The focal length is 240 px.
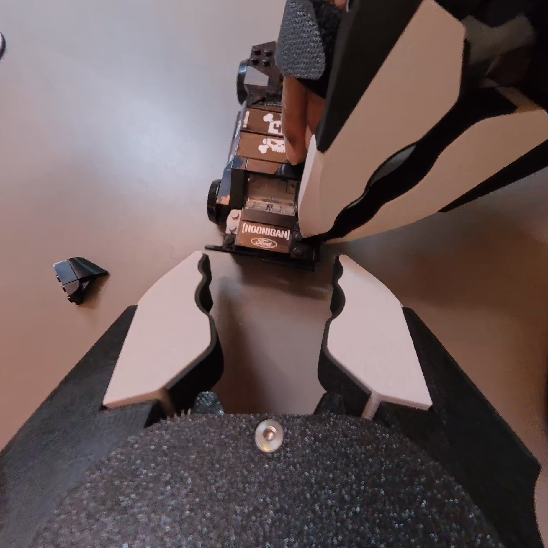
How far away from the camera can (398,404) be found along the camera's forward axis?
0.060 m

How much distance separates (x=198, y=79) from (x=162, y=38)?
5.7 centimetres

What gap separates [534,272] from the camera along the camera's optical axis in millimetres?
166

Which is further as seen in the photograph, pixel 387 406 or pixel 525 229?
pixel 525 229

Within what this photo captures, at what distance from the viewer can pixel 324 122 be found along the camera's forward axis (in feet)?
0.246

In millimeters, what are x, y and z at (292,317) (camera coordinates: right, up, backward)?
(12, -28, -156)

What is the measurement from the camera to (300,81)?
8.4 cm

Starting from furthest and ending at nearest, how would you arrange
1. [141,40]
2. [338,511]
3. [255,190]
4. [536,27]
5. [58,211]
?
[141,40]
[58,211]
[255,190]
[536,27]
[338,511]

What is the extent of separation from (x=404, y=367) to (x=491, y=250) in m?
0.161

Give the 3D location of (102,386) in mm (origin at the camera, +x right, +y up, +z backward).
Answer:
(-44, -29, -61)

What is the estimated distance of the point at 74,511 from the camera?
39 millimetres

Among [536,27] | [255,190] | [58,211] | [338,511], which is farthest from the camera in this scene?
[58,211]

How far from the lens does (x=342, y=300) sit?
0.307ft

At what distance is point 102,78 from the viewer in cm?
19.5

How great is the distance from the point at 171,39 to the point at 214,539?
309 mm

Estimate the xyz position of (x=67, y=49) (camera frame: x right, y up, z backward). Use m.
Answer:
(-0.175, 0.191, -0.200)

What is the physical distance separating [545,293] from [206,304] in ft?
0.732

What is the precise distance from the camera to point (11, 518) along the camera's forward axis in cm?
4.1

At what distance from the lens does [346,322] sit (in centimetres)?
8.2

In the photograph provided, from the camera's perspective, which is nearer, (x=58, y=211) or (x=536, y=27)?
(x=536, y=27)

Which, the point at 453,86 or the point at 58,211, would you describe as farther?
the point at 58,211

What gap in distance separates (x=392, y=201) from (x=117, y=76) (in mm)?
243

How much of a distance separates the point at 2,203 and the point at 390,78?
246 millimetres
